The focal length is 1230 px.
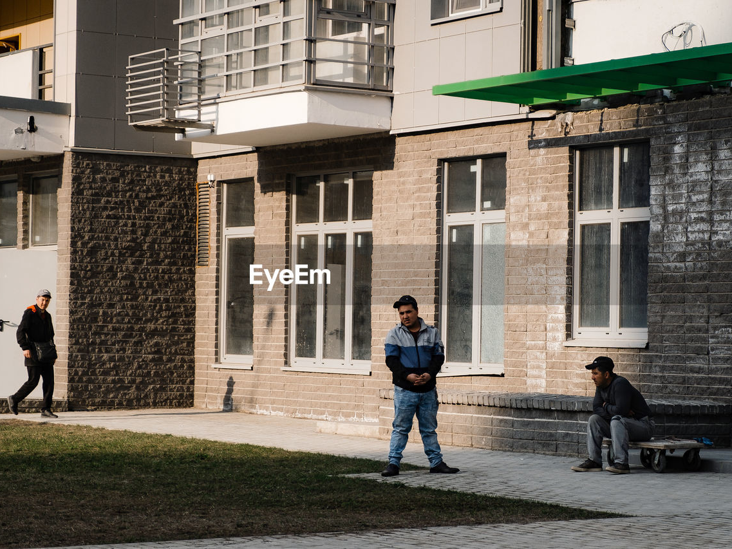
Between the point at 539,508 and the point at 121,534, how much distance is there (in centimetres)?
344

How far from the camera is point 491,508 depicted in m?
9.92

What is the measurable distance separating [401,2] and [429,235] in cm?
343

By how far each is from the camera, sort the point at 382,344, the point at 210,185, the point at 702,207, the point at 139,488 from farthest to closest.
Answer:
1. the point at 210,185
2. the point at 382,344
3. the point at 702,207
4. the point at 139,488

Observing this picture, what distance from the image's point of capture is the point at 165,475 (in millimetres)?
11825

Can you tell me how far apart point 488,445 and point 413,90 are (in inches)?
220

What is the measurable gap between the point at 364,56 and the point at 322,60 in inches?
49.7

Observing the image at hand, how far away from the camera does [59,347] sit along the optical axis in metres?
20.1

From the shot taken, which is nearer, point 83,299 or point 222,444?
point 222,444

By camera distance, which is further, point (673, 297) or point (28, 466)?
point (673, 297)

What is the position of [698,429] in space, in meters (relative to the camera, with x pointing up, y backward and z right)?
(-1.72, -13.71, 3.69)

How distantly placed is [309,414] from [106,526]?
10259 millimetres

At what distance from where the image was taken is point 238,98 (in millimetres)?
18122

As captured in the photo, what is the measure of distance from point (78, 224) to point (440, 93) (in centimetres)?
733

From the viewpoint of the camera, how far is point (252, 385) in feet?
65.7

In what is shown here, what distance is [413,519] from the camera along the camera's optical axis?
9364 mm

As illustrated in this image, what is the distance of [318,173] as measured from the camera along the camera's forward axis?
19.3m

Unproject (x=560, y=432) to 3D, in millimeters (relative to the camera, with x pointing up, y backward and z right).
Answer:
(-1775, -13828, 2179)

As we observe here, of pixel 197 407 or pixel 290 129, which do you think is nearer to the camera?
pixel 290 129

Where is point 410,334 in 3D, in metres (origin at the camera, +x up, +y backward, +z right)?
(-0.60, -12.34, 0.44)

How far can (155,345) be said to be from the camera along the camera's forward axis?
20777 mm

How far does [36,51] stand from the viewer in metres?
20.7

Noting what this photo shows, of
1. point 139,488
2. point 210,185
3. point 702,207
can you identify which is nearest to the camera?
point 139,488
